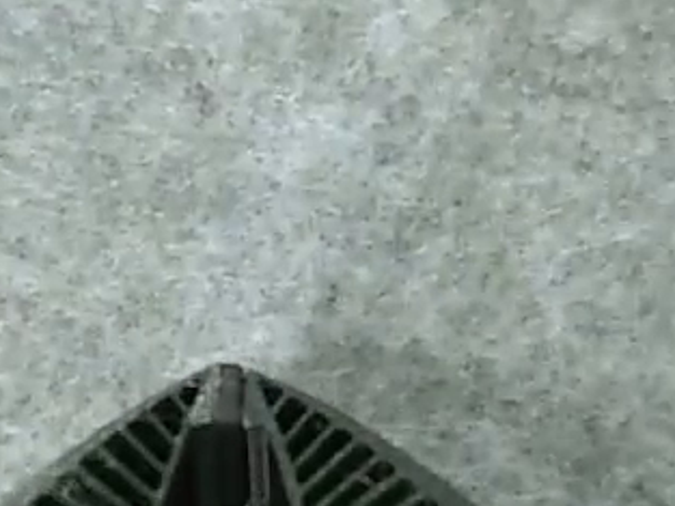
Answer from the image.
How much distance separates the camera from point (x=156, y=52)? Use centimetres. It's roughly 14.1 cm from the lens.
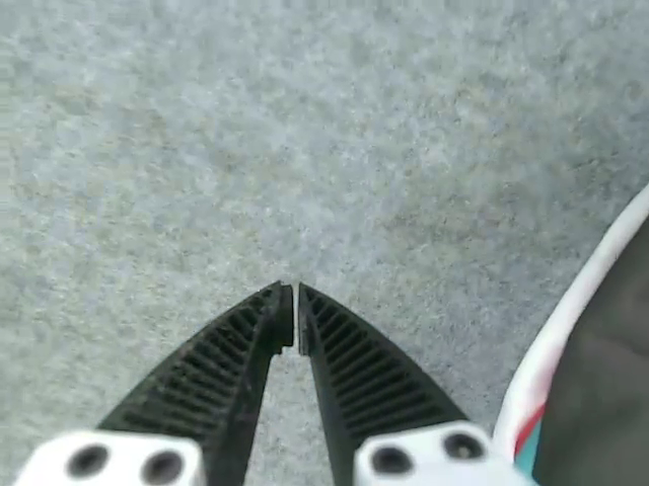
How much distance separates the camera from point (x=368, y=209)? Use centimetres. It's roughly 15.7 cm from the lens.
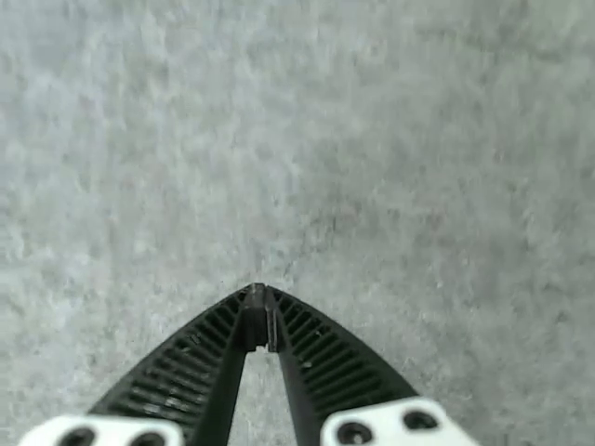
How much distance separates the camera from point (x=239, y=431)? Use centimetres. It's roughly 17.4 cm from the lens.
